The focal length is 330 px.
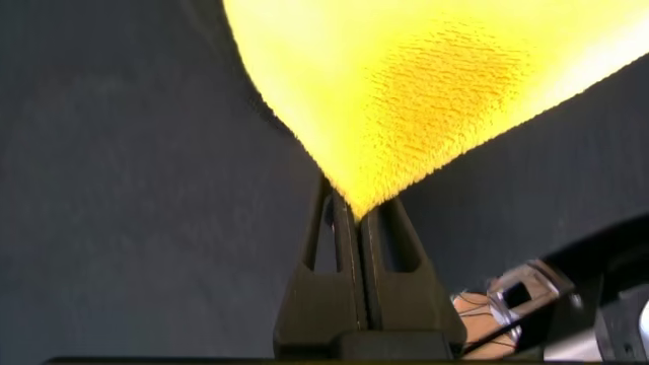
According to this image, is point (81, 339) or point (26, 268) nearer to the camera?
point (26, 268)

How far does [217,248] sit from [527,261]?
26.4cm

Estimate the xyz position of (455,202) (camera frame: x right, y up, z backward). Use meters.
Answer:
(0.109, -0.017, -0.259)

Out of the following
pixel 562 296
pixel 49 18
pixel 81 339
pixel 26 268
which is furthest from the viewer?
pixel 562 296

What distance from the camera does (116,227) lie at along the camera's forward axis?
24.3 cm

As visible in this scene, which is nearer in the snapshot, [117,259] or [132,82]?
[132,82]

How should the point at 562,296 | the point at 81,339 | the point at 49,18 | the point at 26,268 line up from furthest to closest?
the point at 562,296, the point at 81,339, the point at 26,268, the point at 49,18

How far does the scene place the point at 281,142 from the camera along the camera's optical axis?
9.11 inches

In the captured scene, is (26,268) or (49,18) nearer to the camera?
(49,18)

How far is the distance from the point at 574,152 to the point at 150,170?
318 millimetres

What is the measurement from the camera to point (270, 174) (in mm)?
239

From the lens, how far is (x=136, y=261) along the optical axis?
25.4cm

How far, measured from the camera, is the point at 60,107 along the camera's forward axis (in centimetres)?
21.2

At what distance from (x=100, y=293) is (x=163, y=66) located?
7.42 inches

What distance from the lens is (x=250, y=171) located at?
237mm

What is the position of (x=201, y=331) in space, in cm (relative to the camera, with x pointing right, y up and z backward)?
(-10.1, -13.0, -28.2)

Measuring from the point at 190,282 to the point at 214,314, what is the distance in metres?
0.04

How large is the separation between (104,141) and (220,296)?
147 mm

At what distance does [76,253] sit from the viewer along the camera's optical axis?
0.813ft

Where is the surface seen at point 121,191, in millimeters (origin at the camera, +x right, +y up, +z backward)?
(-142, -7, -234)

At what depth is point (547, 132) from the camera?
0.24 meters

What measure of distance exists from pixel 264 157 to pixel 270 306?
0.13 metres

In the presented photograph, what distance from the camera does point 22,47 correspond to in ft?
0.65
